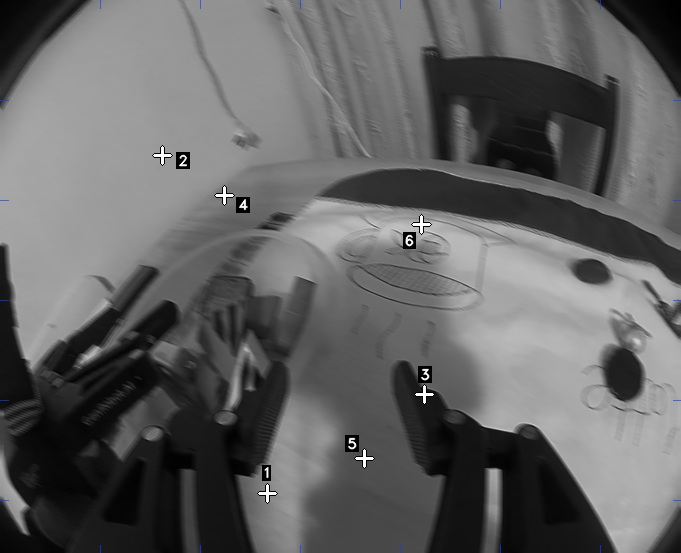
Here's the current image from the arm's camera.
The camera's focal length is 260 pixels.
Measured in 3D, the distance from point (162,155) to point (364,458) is 0.64 metres.
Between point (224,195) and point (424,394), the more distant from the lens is point (224,195).
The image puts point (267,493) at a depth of 0.12 metres.
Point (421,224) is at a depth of 0.25 metres.
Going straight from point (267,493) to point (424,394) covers 0.12 metres.
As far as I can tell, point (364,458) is 0.13 metres from the camera.
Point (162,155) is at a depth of 0.41 metres.
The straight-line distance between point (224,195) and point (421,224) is 0.44 metres.
